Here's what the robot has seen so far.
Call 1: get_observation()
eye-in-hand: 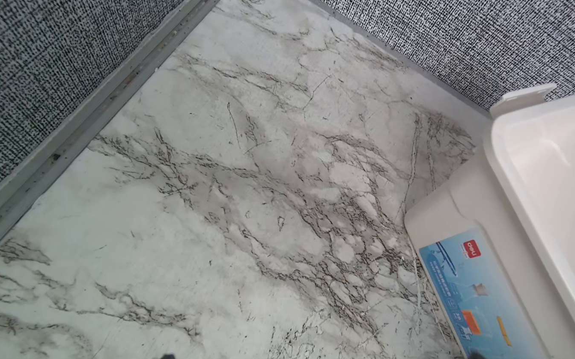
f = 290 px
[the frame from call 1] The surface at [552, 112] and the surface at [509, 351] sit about 216 mm from each other.
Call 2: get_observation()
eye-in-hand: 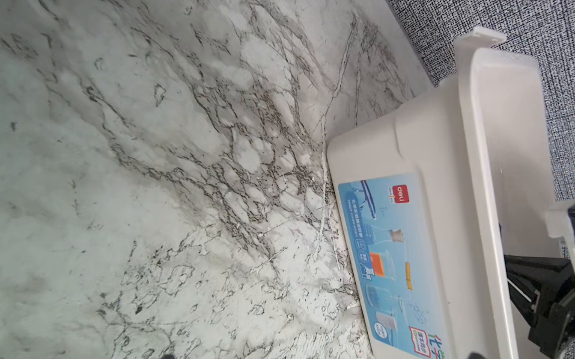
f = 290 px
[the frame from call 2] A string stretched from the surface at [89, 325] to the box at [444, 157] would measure 268 mm.
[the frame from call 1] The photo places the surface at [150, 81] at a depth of 367 mm.
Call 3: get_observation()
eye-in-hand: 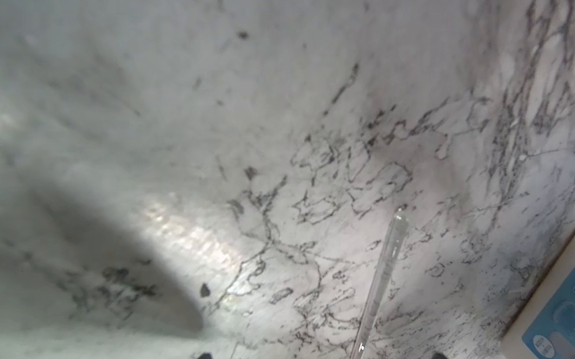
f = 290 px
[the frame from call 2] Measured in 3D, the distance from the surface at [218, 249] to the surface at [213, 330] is 62 mm.
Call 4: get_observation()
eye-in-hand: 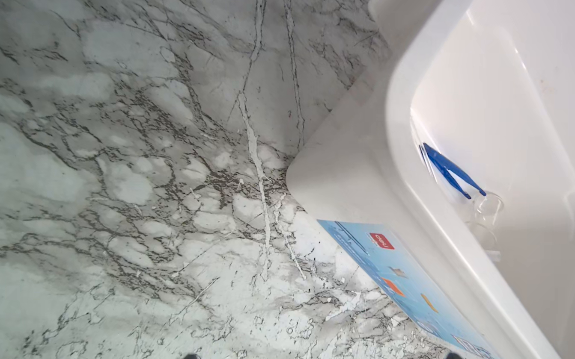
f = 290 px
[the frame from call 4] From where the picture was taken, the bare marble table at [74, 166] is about 213 mm away.
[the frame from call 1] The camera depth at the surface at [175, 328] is 269 mm.
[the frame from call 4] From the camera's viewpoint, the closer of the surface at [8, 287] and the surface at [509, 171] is the surface at [8, 287].
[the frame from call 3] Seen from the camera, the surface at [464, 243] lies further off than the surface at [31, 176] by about 77 mm.
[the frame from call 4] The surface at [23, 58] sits 212 mm from the camera.
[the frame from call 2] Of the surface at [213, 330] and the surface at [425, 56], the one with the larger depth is the surface at [425, 56].
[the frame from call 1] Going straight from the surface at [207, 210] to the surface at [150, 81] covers 163 mm.
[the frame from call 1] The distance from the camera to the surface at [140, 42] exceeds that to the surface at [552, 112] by 207 mm.
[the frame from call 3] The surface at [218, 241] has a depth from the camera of 83 mm.
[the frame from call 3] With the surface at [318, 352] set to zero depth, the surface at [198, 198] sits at -60 mm.
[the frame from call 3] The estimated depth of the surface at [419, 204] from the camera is 108 mm.
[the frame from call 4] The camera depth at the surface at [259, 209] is 259 mm.
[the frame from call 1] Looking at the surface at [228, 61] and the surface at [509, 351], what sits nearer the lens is the surface at [509, 351].
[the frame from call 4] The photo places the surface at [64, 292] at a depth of 201 mm.
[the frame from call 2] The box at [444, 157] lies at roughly 209 mm from the camera.
